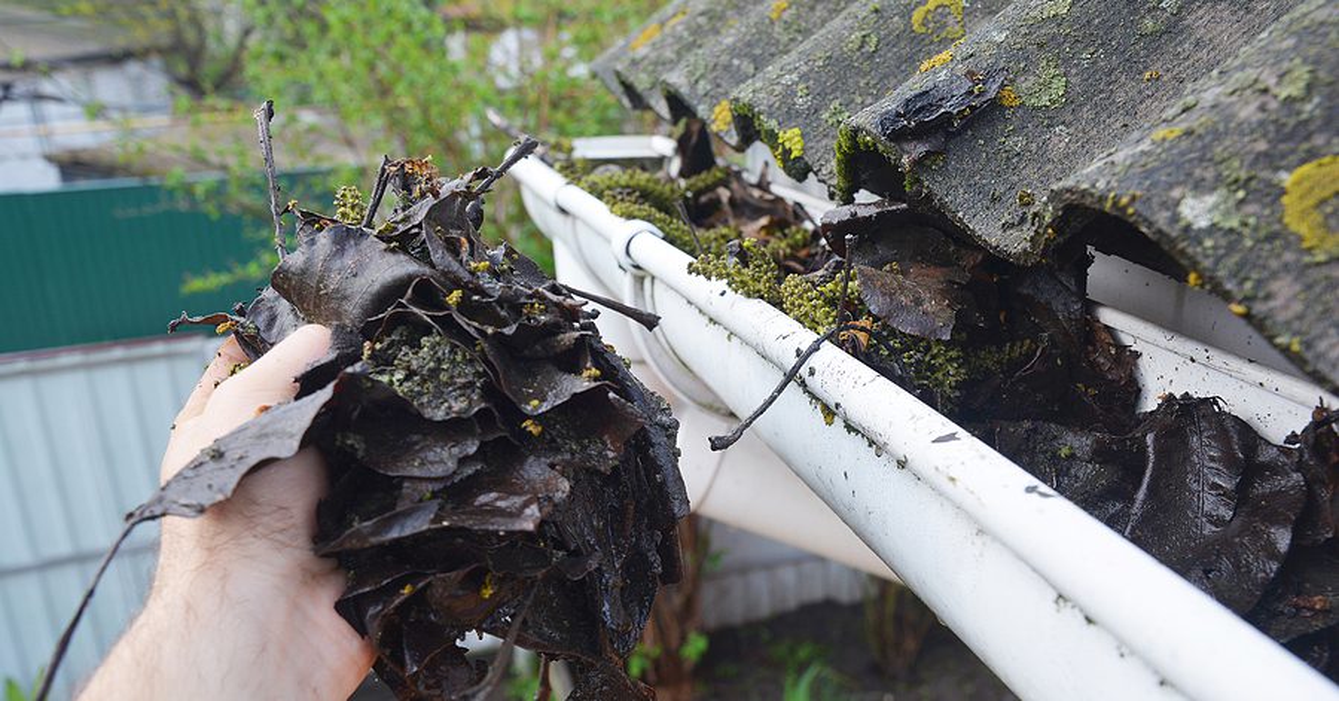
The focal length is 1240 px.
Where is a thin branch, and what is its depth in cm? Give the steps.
Position in the image: (268, 158)
Opposite edges: (262, 104), (281, 259)
Size in pixels = sqrt((281 - 262)**2 + (259 - 104)**2) = 156 px
Real size ~ 8.1 cm
Depth = focal length * real size / size in pixels = 1240 * 8.1 / 156 = 64.4 cm
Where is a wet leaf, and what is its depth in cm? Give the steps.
Position in the image: (1214, 500)
Opposite edges: (1174, 399), (1254, 603)
Size in pixels = sqrt((1254 - 1174)**2 + (603 - 399)**2) = 219 px
Real size ~ 8.9 cm
Depth = focal length * real size / size in pixels = 1240 * 8.9 / 219 = 50.4 cm
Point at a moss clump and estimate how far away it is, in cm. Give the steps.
Position in the image: (429, 372)
Opposite edges: (369, 347), (485, 399)
Size in pixels = sqrt((485 - 369)**2 + (399 - 347)**2) = 127 px
Real size ~ 5.3 cm
Depth = focal length * real size / size in pixels = 1240 * 5.3 / 127 = 51.7 cm
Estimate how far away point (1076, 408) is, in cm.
58.7
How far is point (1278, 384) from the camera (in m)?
0.503
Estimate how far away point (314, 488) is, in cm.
52.3
